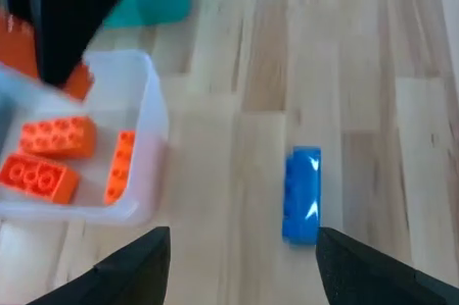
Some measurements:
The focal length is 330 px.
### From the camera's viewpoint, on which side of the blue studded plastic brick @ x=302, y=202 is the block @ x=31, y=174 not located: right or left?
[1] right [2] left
1

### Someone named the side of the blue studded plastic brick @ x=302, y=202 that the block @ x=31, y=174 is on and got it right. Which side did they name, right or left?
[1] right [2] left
2

